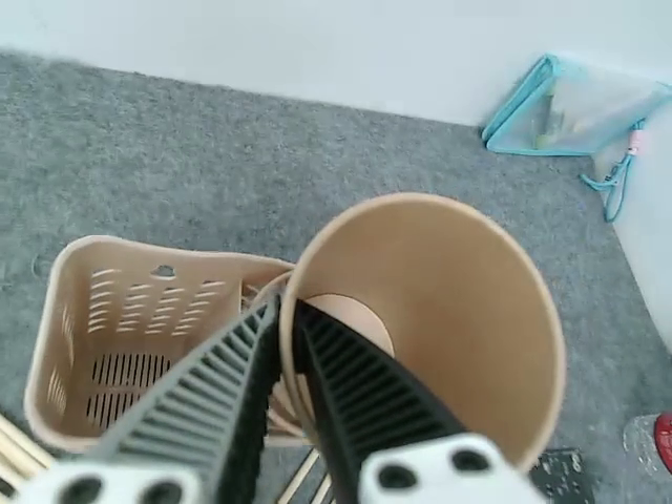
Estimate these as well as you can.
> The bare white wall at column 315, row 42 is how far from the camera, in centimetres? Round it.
43
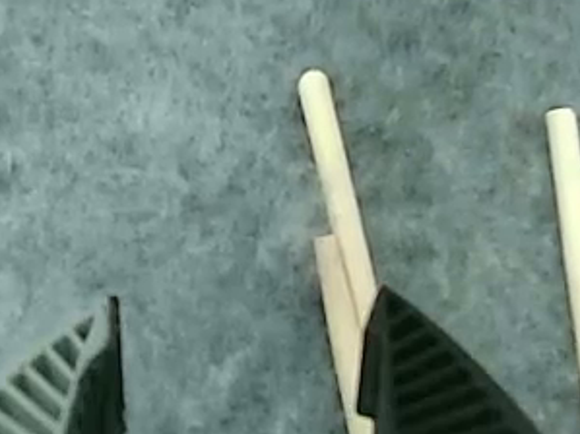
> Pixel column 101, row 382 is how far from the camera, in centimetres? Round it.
12
